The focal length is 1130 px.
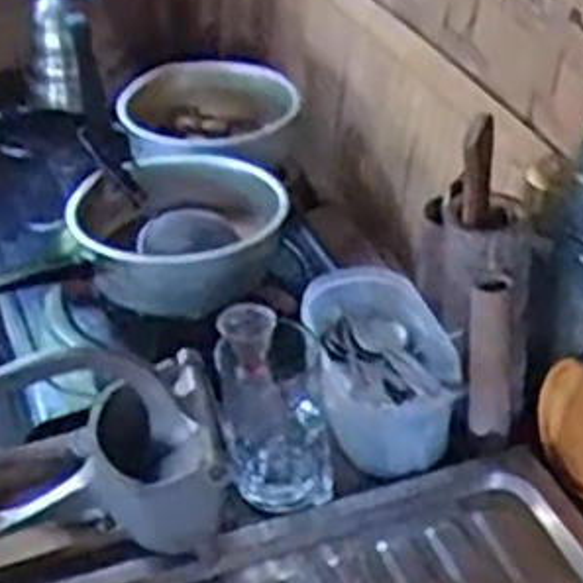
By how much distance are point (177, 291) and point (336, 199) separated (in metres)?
0.393

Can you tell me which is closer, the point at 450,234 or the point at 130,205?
the point at 450,234

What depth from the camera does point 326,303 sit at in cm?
92.4

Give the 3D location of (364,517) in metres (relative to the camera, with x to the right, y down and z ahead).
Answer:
(0.052, 0.162, 0.807)

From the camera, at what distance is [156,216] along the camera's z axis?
1094 millimetres

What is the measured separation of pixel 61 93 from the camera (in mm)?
1325

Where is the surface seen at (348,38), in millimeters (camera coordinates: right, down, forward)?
(64, -284, 1276)

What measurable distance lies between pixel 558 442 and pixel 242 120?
0.630 metres

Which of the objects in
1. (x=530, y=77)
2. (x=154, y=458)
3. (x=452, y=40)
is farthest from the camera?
(x=452, y=40)

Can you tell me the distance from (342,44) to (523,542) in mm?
676

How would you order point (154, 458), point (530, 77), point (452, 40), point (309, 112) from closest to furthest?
point (154, 458)
point (530, 77)
point (452, 40)
point (309, 112)

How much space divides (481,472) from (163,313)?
0.331 m

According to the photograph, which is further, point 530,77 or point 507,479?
point 530,77

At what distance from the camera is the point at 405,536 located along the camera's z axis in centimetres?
80.3

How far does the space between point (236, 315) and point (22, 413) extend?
25.8 cm

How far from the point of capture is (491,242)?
801 millimetres

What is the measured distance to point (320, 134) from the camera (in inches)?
54.37

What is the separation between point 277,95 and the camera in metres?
1.232

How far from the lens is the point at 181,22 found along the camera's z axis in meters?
1.747

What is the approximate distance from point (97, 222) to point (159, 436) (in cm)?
38.4

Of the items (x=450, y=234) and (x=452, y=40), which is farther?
(x=452, y=40)

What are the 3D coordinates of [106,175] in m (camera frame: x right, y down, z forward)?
(-0.176, -0.111, 1.083)

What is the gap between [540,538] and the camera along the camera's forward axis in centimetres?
82.1
